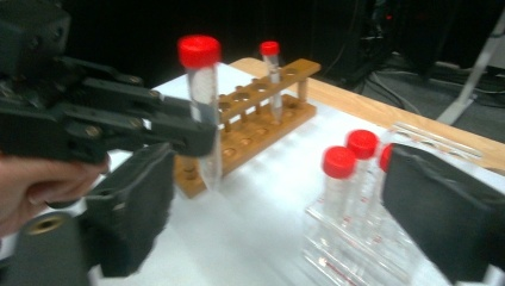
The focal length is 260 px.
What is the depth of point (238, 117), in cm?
42.8
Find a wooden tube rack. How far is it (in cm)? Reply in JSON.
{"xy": [251, 131], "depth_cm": 37.5}
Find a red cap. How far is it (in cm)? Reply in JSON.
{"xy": [199, 47], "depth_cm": 13.8}
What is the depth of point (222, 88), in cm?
51.4
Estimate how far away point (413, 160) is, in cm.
8.0
